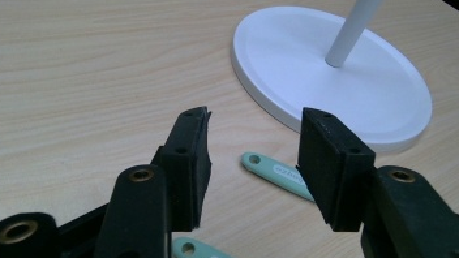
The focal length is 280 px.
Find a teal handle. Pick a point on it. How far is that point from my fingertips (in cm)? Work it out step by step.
Where the fingertips would meet: pixel (261, 136), depth ≈ 11.2 cm
Teal handle: pixel (281, 173), depth ≈ 19.4 cm
Forward = object depth - fingertip depth = 19.4 - 11.2 = 8.2 cm
Right of the fingertips ≈ 2.1 cm
Down from the fingertips ≈ 2.7 cm
Total distance = √(forward² + right² + down²) = √(8.2² + 2.1² + 2.7²) = 8.9 cm
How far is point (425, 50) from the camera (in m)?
0.381
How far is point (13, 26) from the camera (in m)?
0.239
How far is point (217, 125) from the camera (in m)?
0.219
